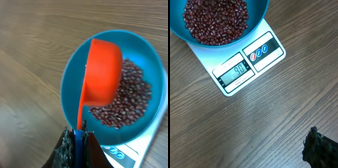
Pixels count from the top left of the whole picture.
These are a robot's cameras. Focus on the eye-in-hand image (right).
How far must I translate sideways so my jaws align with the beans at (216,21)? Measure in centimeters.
left: 3.4 centimeters
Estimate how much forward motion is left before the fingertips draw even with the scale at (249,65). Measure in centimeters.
around 21.7 centimeters
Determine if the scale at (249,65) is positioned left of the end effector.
no
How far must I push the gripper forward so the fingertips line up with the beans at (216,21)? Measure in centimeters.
around 21.9 centimeters
